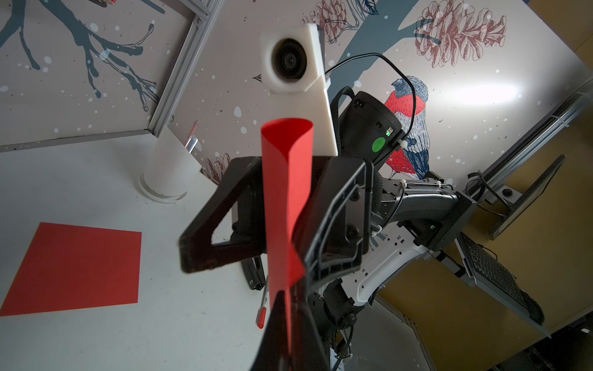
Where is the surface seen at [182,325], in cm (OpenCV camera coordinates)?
(-19.6, 23.9, 36.7)

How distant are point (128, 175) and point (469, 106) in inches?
39.46

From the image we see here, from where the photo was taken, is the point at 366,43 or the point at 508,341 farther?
the point at 508,341

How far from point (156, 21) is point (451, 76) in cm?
87.6

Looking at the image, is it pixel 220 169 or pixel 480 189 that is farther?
pixel 220 169

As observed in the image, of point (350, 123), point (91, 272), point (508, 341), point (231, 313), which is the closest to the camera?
point (350, 123)

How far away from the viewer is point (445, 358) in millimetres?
950

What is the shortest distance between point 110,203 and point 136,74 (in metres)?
0.403

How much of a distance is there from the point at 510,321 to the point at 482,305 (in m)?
0.131

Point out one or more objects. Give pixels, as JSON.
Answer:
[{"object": "paper", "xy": [288, 192]}]

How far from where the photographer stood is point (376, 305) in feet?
2.712

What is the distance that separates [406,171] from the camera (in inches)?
28.47

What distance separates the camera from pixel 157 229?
47.6cm

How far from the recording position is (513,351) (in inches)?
34.94

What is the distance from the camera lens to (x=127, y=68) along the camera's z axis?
60.1 cm

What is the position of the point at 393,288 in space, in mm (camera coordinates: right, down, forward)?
(433, 432, 893)

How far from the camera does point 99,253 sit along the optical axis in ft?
1.213

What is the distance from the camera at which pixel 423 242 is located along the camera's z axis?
0.410m
